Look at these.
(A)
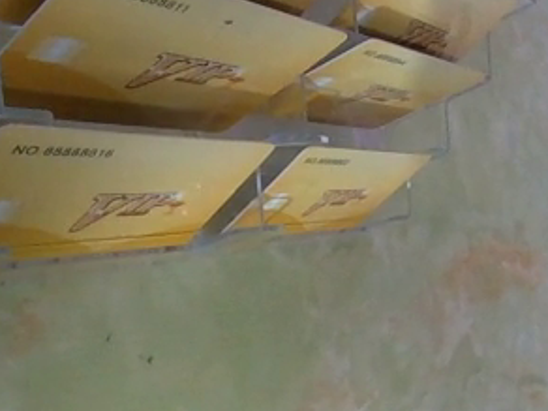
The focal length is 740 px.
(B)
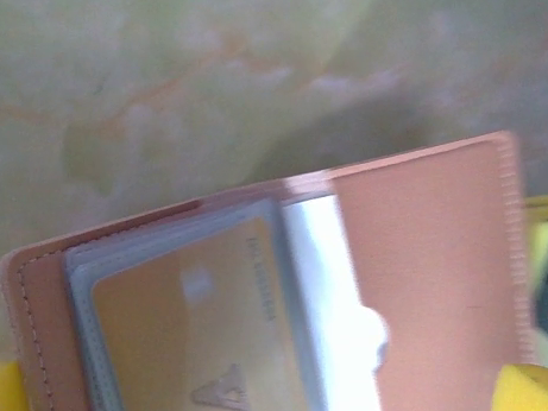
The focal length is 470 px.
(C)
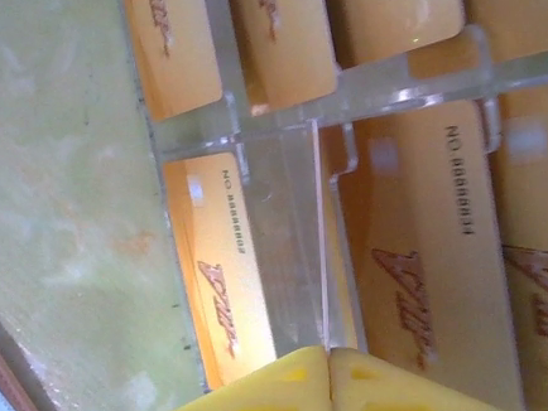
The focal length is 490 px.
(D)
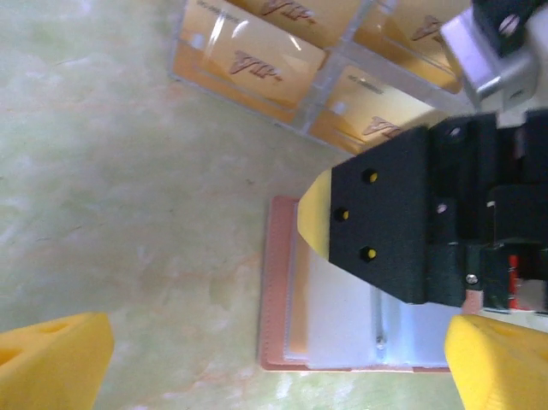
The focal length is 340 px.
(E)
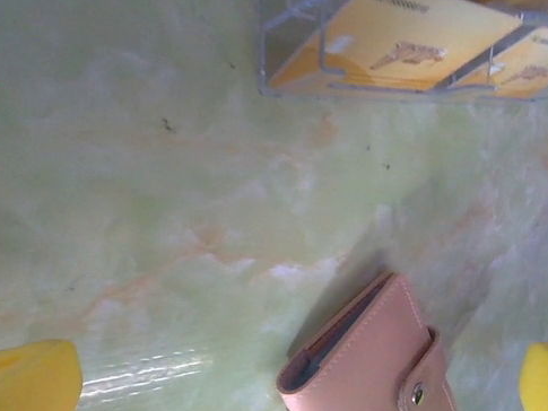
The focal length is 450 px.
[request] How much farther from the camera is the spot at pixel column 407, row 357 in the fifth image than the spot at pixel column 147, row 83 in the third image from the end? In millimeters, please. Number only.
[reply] 33
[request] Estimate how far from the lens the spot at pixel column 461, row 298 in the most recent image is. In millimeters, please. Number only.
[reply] 262
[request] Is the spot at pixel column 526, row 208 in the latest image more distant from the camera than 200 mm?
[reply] yes
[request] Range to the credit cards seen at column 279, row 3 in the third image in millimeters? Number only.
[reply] 125
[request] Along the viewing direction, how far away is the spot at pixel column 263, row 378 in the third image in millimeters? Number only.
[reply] 80
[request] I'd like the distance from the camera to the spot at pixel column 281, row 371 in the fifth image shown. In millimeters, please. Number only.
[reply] 176
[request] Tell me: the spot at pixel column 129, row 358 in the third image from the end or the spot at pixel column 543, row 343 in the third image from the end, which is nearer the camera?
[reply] spot at pixel column 543, row 343 in the third image from the end
